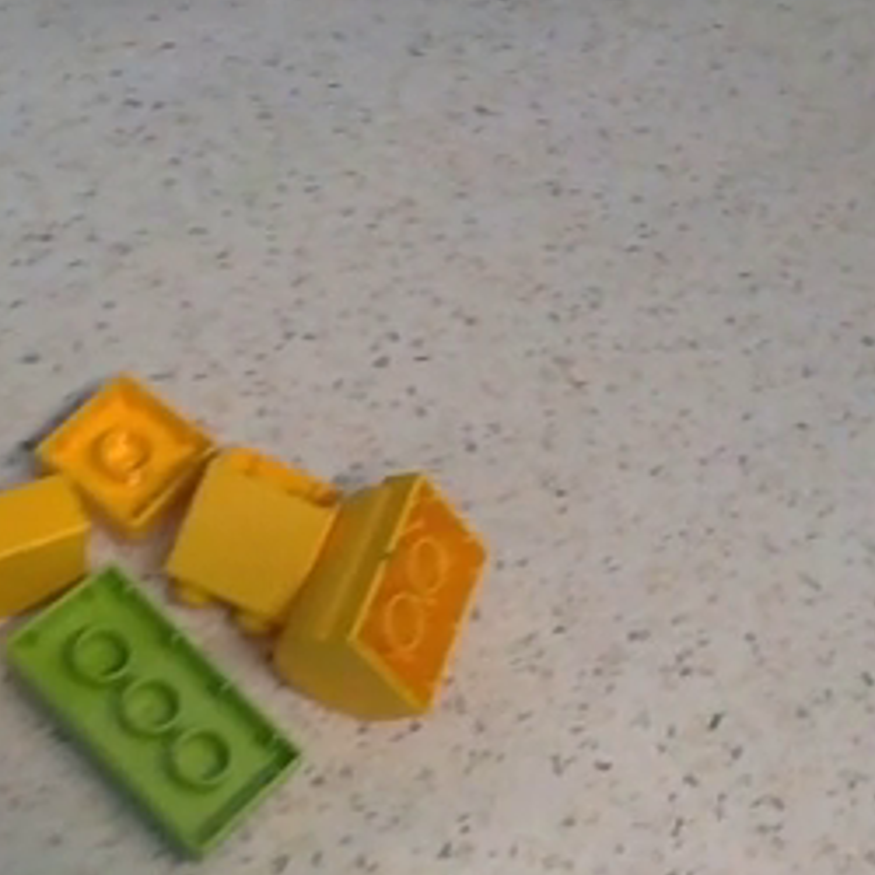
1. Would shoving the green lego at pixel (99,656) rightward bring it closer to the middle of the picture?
yes
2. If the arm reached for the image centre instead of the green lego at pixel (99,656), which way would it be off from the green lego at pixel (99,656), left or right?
right
